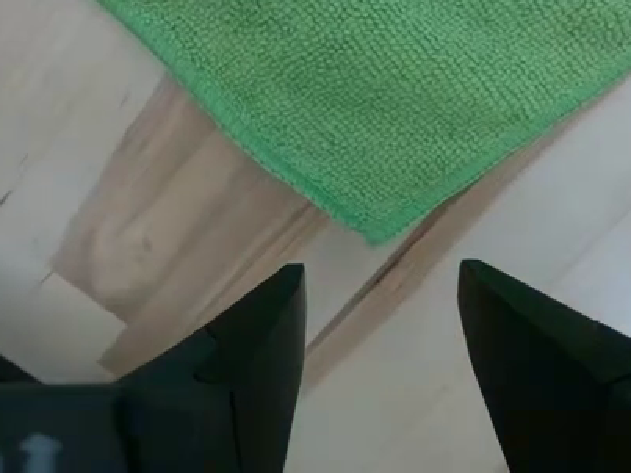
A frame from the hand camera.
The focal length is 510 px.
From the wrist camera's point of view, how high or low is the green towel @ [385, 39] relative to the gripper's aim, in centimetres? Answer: The end-effector-frame vertical offset from the gripper line to the green towel @ [385, 39] comes out to 4.9 centimeters up.
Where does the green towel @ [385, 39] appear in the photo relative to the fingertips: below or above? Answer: In the photo, the green towel @ [385, 39] is above the fingertips.
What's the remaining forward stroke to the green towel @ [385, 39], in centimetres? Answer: The along-axis distance from the fingertips to the green towel @ [385, 39] works out to 3.7 centimeters.
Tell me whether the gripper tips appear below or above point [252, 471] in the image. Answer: The gripper tips appear above point [252, 471] in the image.
